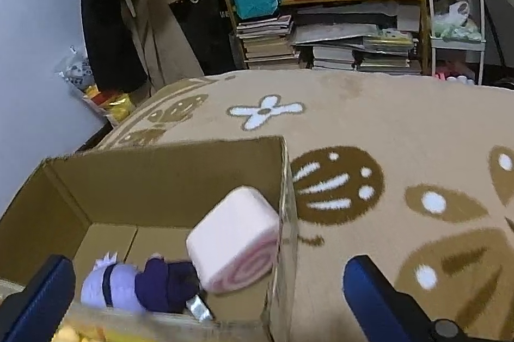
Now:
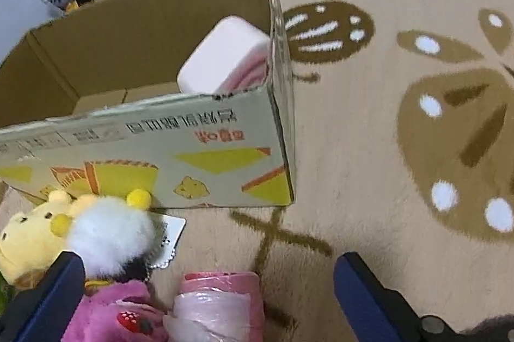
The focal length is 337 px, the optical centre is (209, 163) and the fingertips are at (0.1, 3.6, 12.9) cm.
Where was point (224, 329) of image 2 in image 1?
out of view
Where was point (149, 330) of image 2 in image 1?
out of view
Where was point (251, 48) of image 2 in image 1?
[260, 232]
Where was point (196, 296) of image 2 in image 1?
out of view
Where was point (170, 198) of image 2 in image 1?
out of view
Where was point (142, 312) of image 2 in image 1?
out of view
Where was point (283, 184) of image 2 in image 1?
out of view
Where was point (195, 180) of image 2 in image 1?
out of view
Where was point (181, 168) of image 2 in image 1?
out of view
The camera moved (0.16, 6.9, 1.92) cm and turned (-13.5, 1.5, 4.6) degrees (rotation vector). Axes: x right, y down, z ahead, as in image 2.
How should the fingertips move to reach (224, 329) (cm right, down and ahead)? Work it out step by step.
In image 1: out of view, so can't triangulate
Estimated depth ≈ 16.2 cm
Right of the camera ≈ 0.8 cm
Down from the camera ≈ 8.8 cm
Offset = (right, down, depth) - fingertips = (0.8, 8.8, 16.2) - (0.1, 3.6, 12.9) = (0.7, 5.2, 3.3) cm
Would the fingertips close on that exact spot? no
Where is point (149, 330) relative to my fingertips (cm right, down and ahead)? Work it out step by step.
In image 1: out of view, so can't triangulate
Estimated depth ≈ 15.7 cm
Right of the camera ≈ -3.1 cm
Down from the camera ≈ 8.7 cm
Offset = (right, down, depth) - fingertips = (-3.1, 8.7, 15.7) - (0.1, 3.6, 12.9) = (-3.2, 5.1, 2.8) cm
Would the fingertips close on that exact spot? no
